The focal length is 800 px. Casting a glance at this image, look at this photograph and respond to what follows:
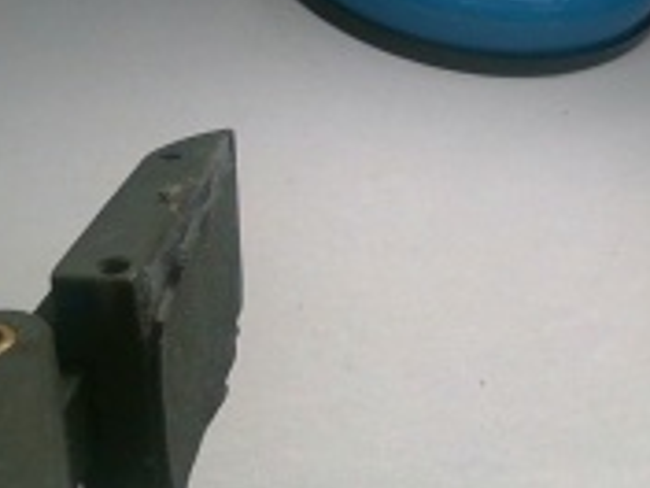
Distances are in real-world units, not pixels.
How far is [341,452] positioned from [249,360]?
0.027 meters

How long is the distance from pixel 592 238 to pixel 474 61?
65 mm

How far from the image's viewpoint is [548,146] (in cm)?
21.1

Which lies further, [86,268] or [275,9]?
[275,9]

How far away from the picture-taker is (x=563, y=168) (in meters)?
0.206

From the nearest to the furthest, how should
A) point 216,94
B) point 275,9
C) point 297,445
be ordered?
point 297,445 → point 216,94 → point 275,9

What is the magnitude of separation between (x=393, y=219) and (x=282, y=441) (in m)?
0.060

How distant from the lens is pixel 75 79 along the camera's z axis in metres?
0.210

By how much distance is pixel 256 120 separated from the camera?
0.207 meters

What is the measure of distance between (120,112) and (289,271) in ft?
0.209

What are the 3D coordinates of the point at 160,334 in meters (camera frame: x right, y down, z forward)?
(-0.014, 0.008, 0.072)

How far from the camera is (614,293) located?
18.4cm

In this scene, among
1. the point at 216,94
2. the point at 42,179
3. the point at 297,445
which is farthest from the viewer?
the point at 216,94

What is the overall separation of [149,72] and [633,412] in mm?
145

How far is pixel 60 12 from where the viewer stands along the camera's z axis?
0.224 metres

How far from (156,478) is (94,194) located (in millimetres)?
125

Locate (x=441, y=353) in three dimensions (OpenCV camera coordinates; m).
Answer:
(0.025, 0.023, 0.172)

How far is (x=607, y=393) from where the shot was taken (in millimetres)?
170

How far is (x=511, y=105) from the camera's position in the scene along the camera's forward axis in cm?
21.8

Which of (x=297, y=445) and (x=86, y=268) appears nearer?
(x=86, y=268)

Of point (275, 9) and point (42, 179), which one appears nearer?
point (42, 179)

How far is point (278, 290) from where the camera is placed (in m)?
0.178

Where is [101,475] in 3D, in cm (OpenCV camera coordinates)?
(-2.0, 2.0, 7.5)
